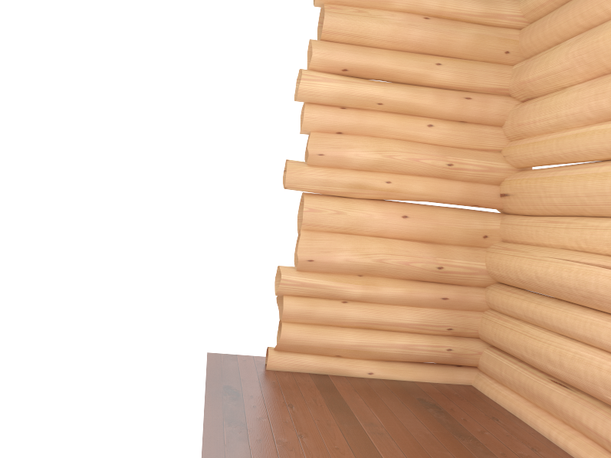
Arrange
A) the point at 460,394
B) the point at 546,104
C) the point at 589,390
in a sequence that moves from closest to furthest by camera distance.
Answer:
the point at 589,390 → the point at 546,104 → the point at 460,394

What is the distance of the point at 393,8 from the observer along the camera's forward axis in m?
7.42

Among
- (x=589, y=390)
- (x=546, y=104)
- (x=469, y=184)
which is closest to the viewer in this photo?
(x=589, y=390)

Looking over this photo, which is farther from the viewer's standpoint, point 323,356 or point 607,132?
point 323,356

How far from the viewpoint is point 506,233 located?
7.53 m

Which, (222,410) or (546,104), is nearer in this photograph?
(222,410)

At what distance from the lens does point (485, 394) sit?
24.0ft

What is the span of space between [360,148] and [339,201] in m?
0.63

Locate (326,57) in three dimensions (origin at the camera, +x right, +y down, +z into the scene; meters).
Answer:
(0.22, -1.84, 7.25)

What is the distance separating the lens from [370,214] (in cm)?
751

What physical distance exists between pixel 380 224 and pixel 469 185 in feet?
3.66

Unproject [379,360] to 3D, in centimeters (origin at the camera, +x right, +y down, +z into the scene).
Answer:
(83, 147, 766)

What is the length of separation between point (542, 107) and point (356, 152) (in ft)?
6.38

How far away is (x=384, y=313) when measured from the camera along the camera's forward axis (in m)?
7.57

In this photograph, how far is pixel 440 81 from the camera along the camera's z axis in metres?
7.48

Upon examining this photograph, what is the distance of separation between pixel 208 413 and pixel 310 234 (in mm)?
2450

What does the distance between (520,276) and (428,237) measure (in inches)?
48.5

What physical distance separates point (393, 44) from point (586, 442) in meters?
4.40

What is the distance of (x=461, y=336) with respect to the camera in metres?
7.78

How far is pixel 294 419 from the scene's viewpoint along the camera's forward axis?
227 inches

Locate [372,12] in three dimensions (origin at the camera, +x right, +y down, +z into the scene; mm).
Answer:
(726, -2356, 7360)

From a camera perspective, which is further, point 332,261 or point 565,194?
point 332,261

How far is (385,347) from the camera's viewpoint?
7.54 m
